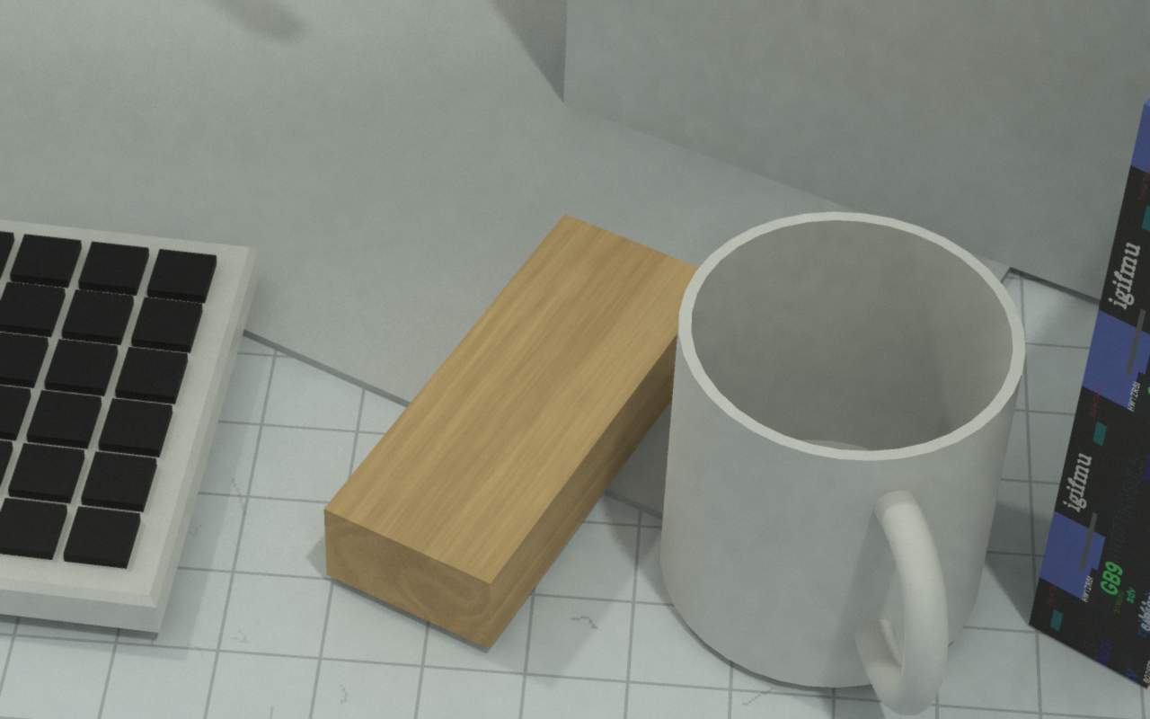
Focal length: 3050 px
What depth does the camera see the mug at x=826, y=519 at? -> Maybe 720 mm.
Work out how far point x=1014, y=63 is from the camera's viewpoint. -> Somewhere near 822 mm.
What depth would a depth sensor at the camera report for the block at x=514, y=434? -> 786 mm.
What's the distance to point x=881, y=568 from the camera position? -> It's about 733 mm away.
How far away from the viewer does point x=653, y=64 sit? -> The depth is 886 mm.
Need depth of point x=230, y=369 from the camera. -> 828 mm or so.
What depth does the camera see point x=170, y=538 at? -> 775 mm or so.
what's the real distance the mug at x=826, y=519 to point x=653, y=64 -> My estimate is 210 mm.
